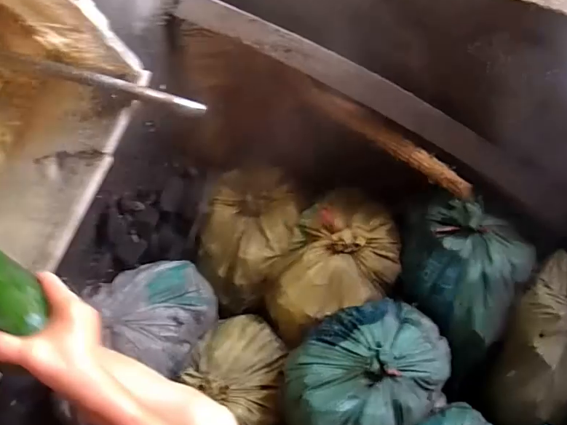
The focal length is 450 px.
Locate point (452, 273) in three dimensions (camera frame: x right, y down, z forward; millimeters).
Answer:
(361, 127, 884)

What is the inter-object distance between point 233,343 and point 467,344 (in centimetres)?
50.4

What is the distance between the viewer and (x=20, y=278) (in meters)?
0.358

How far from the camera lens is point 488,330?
851mm

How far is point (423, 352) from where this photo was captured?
761mm

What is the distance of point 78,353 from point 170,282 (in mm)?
529

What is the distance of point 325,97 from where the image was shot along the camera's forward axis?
3.066ft

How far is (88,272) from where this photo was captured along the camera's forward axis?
844mm

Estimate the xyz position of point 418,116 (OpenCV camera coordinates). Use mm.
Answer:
(270, -173, 826)

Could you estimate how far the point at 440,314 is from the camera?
2.847ft

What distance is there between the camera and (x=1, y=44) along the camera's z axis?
1.412 ft

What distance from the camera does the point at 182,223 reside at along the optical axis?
3.350 ft

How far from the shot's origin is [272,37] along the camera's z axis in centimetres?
80.3

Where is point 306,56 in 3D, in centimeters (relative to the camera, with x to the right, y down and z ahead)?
(5.4, -28.5, 80.4)
